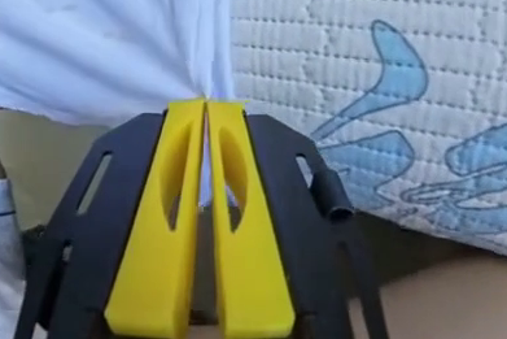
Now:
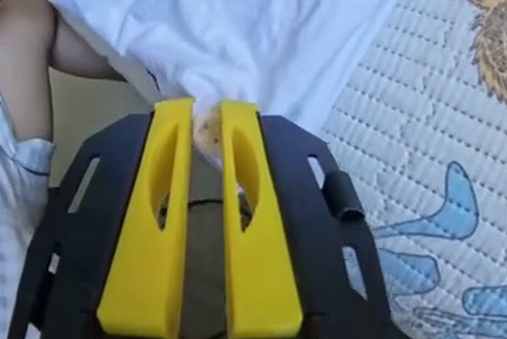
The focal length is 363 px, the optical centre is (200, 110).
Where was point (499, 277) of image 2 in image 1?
[476, 123]
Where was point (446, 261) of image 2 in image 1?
[412, 129]
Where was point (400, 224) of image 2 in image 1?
[346, 108]
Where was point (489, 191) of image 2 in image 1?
[425, 36]
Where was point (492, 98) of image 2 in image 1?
out of view
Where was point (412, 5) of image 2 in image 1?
out of view
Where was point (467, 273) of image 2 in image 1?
[440, 132]
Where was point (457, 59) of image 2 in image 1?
out of view
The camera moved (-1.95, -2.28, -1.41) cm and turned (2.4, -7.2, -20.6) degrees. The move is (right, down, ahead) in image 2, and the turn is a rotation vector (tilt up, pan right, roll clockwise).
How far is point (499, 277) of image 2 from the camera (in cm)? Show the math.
In image 1: (476, 123)
Lens distortion: too large to triangulate
Depth by eye ≈ 11.5 cm
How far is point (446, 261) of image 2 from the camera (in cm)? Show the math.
In image 1: (412, 129)
Lens distortion: too large to triangulate
Depth by eye ≈ 13.3 cm
